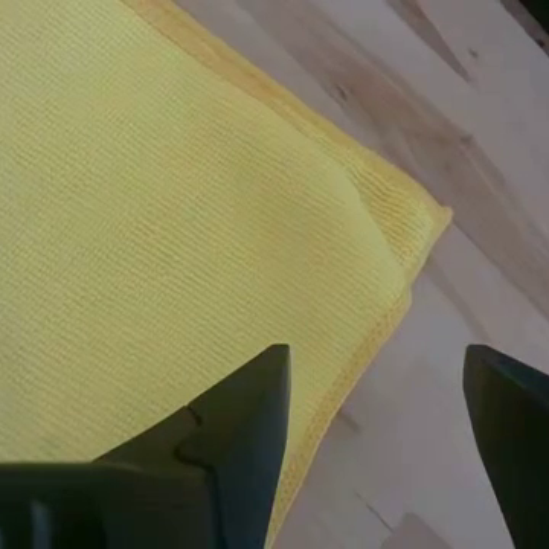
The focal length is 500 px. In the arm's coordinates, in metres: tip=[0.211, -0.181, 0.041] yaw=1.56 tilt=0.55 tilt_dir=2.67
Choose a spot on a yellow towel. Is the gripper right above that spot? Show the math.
Yellow towel: pixel (118, 221)
Spot straight below the gripper: (328, 356)
Error right in the image ~ -0.064 m
Error up in the image ~ 0.041 m
Image right, in the arm's axes = (cos(yaw), sin(yaw)) = (cos(1.56), sin(1.56)) = (0.011, 1.000)
Image up, in the arm's axes = (-sin(yaw), cos(yaw)) = (-1.000, 0.011)
Move = error right * image right + error up * image up = -0.064 * (0.011, 1.000) + 0.041 * (-1.000, 0.011) = (-0.042, -0.064) m
Target = tip + move = (0.211, -0.181) + (-0.042, -0.064) = (0.169, -0.245) m
Distance to move = sqrt((-0.042)**2 + (-0.064)**2) = 0.077 m
Lined up (within 0.02 m)? 0.077 >= 0.02, so no
